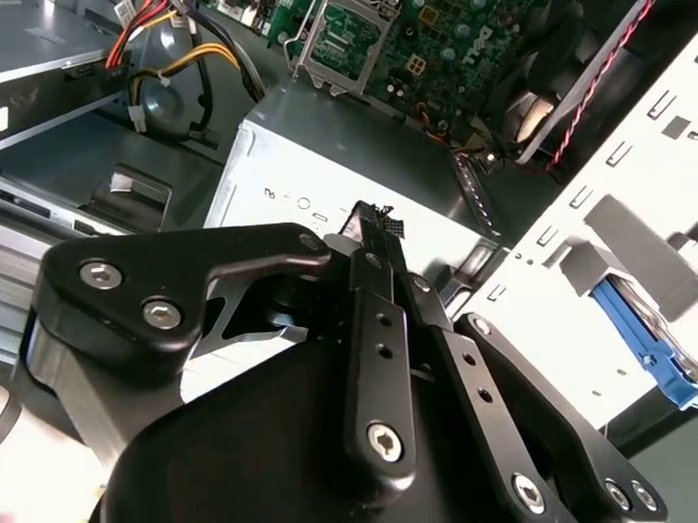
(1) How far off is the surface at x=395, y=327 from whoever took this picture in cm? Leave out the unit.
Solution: 9.3
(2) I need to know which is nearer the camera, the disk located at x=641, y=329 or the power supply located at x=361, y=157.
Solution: power supply
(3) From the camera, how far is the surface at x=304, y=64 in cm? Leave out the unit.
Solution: 28.4
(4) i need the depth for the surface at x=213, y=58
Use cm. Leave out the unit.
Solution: 31.6
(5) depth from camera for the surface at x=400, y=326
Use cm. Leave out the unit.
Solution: 9.4
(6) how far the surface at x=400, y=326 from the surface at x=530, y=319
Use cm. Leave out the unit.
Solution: 39.5
